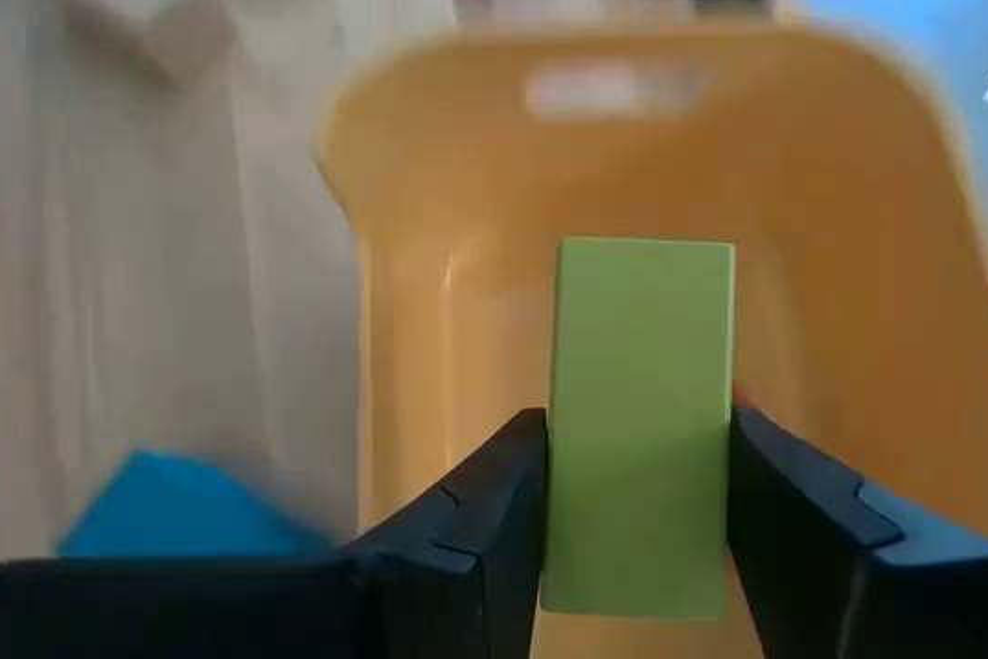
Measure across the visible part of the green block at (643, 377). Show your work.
True size ≈ 5.6 cm
Edge pixels: (632, 616), (650, 242)
Size in pixels = √((650 - 632)² + (616 - 242)²) = 374 px
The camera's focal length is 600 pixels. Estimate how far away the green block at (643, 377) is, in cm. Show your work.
Distance from the camera = focal length × true size / size in pixels = 600 × 5.6 / 374 = 9.0 cm
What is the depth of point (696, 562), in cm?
8.8
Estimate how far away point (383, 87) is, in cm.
13.3
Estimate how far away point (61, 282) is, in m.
0.195
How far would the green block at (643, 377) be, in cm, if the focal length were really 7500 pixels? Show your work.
Distance from the camera = focal length × true size / size in pixels = 7500 × 5.6 / 374 = 112.3 cm
